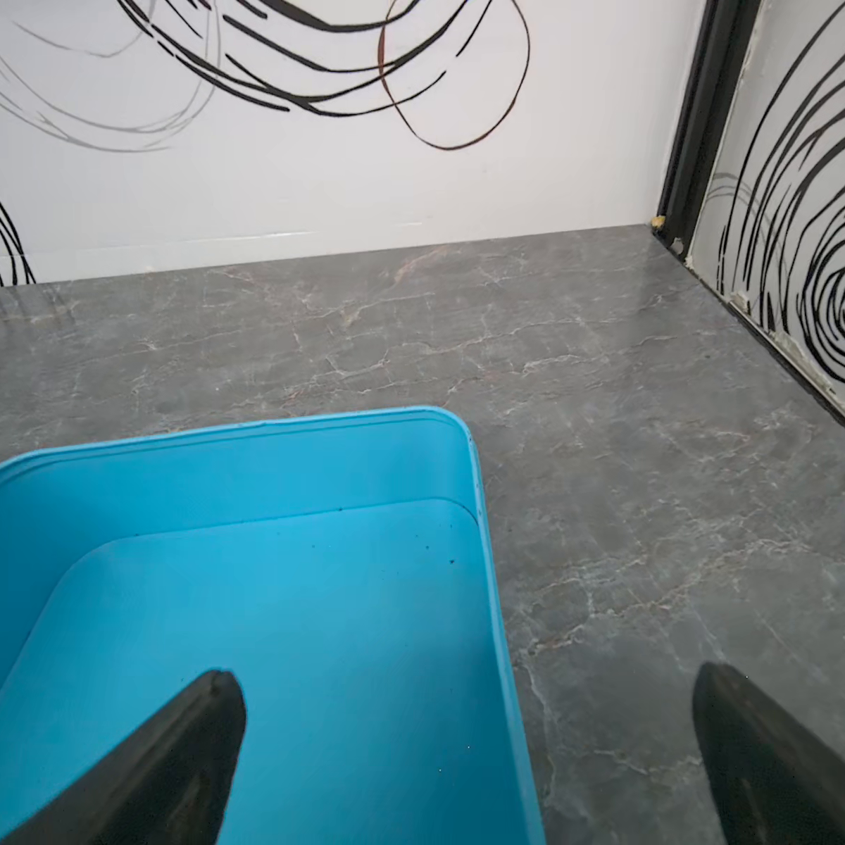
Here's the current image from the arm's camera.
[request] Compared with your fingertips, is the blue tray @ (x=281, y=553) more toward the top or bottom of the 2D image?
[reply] The blue tray @ (x=281, y=553) is closer to the top edge than the fingertips.
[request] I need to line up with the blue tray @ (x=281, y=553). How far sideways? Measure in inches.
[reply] Estimate: 3.1 inches to the left.
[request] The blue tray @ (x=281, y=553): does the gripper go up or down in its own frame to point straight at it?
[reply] It's down in the gripper's frame.
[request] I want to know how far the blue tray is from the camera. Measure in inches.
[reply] I'd say 8.2 inches.
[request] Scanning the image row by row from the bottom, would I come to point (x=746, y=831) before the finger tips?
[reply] Yes.
